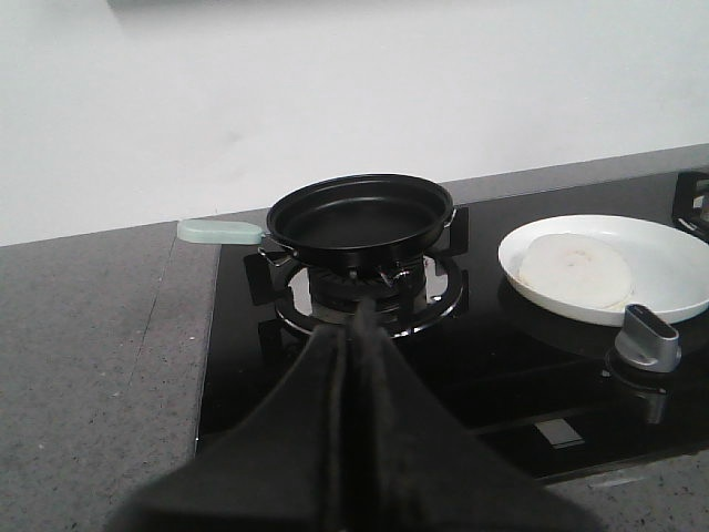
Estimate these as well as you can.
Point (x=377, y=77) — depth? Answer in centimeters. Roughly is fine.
71 cm from the camera.
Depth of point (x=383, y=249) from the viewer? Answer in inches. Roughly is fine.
The depth is 16 in.
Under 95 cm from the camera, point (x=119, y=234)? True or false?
True
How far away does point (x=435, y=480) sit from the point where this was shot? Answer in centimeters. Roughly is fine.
Estimated at 6 cm.
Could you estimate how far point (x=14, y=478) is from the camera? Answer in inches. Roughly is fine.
Roughly 14 in from the viewpoint.
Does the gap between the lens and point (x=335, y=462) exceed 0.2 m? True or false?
False
